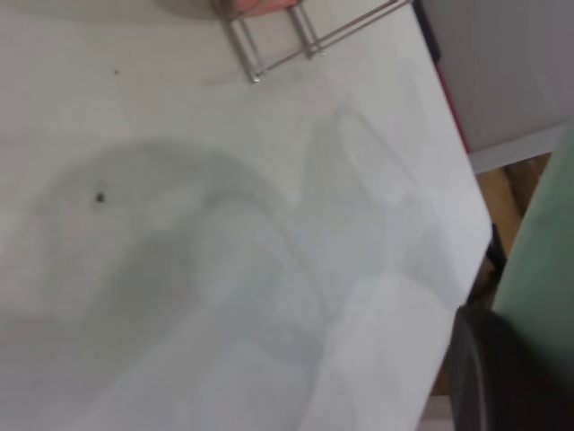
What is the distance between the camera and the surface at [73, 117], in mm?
244 mm.
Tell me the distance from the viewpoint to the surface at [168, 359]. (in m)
0.260 m.
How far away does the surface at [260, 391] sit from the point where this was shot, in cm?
31.0 cm.
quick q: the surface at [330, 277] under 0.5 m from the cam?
Yes.
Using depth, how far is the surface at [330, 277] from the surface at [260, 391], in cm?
10.9 cm.
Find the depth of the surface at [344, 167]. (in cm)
44.0 cm.
